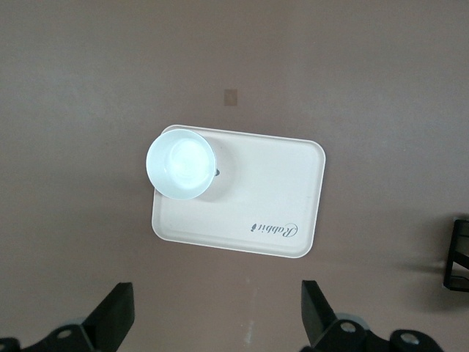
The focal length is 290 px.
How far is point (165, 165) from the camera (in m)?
0.510
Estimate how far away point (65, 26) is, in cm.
52.0
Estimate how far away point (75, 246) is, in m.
0.563
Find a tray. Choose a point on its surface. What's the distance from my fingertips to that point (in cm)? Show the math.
Where the fingertips would meet: at (218, 286), depth ≈ 16.4 cm
Tray: at (258, 208), depth ≈ 53.1 cm
Forward = object depth - fingertip depth = 53.1 - 16.4 = 36.7 cm
Right of the fingertips ≈ 5.0 cm
Down from the fingertips ≈ -0.7 cm
Distance = √(forward² + right² + down²) = √(36.7² + 5.0² + (-0.7)²) = 37.0 cm
